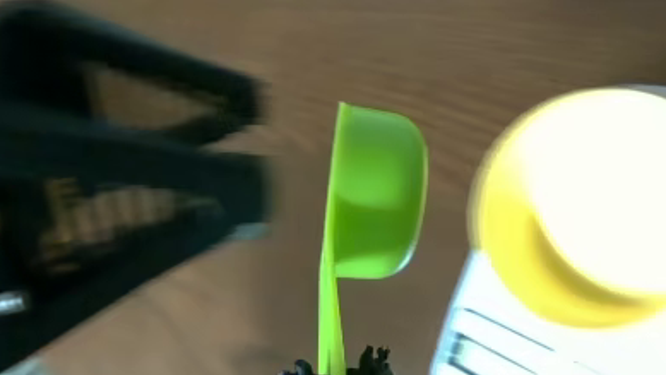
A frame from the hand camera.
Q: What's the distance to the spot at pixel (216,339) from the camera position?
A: around 56.9 centimeters
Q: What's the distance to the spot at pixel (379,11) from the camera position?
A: around 52.4 centimeters
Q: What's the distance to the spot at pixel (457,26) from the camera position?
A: around 45.7 centimeters
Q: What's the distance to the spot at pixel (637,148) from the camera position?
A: around 28.6 centimeters
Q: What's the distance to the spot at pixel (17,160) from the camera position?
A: around 10.6 centimeters
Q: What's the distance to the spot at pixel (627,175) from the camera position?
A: around 29.5 centimeters
